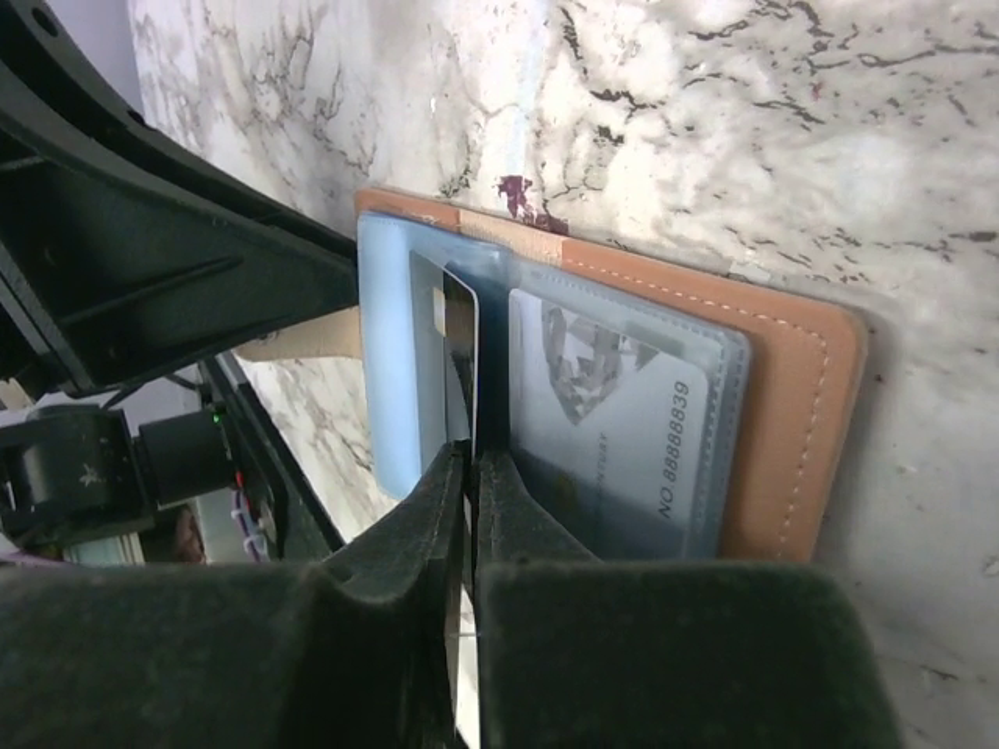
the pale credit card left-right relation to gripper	right
